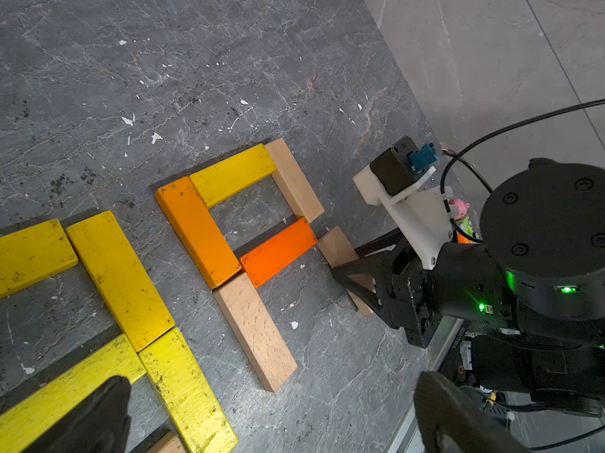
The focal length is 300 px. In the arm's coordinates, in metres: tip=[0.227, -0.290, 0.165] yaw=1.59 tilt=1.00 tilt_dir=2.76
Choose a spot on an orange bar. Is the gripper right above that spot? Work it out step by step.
Orange bar: pixel (268, 259)
Where the gripper would land: (169, 383)
Error right in the image ≈ 0.075 m
Error up in the image ≈ 0.094 m
Image right, in the arm's axes = (cos(yaw), sin(yaw)) = (cos(1.59), sin(1.59)) = (-0.019, 1.000)
Image up, in the arm's axes = (-sin(yaw), cos(yaw)) = (-1.000, -0.019)
Move = error right * image right + error up * image up = 0.075 * (-0.019, 1.000) + 0.094 * (-1.000, -0.019) = (-0.095, 0.073) m
Target = tip + move = (0.227, -0.290) + (-0.095, 0.073) = (0.132, -0.217) m
Distance to move = sqrt((-0.095)^2 + 0.073^2) = 0.120 m
Lined up (within 0.02 m)? 0.120 >= 0.02, so no
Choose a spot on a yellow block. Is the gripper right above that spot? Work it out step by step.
Yellow block: pixel (175, 374)
Where the gripper would land: (169, 383)
Error right in the image ≈ 0.004 m
Error up in the image ≈ 0.005 m
Image right, in the arm's axes = (cos(yaw), sin(yaw)) = (cos(1.59), sin(1.59)) = (-0.019, 1.000)
Image up, in the arm's axes = (-sin(yaw), cos(yaw)) = (-1.000, -0.019)
Move = error right * image right + error up * image up = 0.004 * (-0.019, 1.000) + 0.005 * (-1.000, -0.019) = (-0.005, 0.004) m
Target = tip + move = (0.227, -0.290) + (-0.005, 0.004) = (0.222, -0.286) m
Distance to move = sqrt((-0.005)^2 + 0.004^2) = 0.006 m
Lined up (within 0.02 m)? 0.006 < 0.02, so yes
